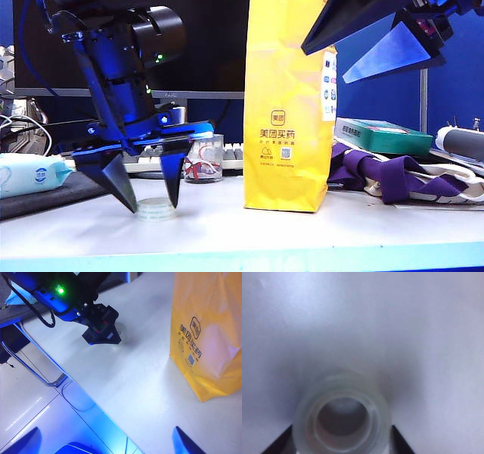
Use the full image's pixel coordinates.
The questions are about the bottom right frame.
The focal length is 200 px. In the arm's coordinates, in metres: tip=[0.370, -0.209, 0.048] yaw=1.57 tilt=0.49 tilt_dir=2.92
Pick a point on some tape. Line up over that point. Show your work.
Tape: pixel (342, 418)
Spot straight below the gripper: (342, 417)
Offset right in the image ≈ 0.000 m
Offset up in the image ≈ -0.001 m
Image right, in the arm's axes = (cos(yaw), sin(yaw)) = (cos(1.57), sin(1.57)) = (0.001, 1.000)
Image up, in the arm's axes = (-sin(yaw), cos(yaw)) = (-1.000, 0.001)
Move = offset right * image right + offset up * image up = 0.000 * (0.001, 1.000) + (-0.001) * (-1.000, 0.001) = (0.001, 0.000) m
Goal = tip + move = (0.370, -0.209) + (0.001, 0.000) = (0.371, -0.209) m
Length of the move = sqrt(0.001^2 + 0.000^2) = 0.001 m
Lined up before the move (within 0.02 m)? 0.001 < 0.02, so yes
